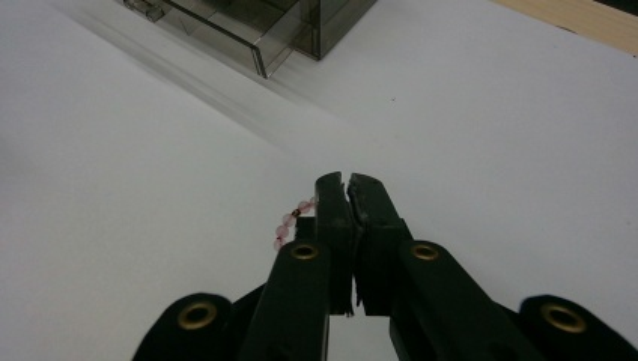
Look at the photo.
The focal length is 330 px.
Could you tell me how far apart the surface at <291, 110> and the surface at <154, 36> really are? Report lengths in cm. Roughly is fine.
Approximately 16 cm.

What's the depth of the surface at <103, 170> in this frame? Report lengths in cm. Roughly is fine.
Estimated at 25 cm.

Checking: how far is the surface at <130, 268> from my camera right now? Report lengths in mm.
The depth is 213 mm.

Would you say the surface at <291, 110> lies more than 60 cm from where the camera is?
No.

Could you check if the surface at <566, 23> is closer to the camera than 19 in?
Yes.

